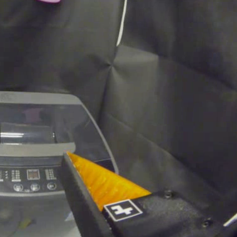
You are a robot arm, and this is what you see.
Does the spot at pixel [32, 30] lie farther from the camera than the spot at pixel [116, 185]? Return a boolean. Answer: true
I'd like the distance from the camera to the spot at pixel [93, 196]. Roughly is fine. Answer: Depth: 0.11 meters.
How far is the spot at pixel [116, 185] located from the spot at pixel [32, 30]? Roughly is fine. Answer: Just about 0.86 meters.
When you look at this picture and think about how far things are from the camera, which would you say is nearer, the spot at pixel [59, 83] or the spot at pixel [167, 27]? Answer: The nearer one is the spot at pixel [167, 27].
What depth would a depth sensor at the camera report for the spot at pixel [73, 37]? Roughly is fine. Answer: Maybe 0.84 meters.
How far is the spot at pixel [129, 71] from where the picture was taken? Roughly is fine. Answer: Estimated at 0.89 meters.
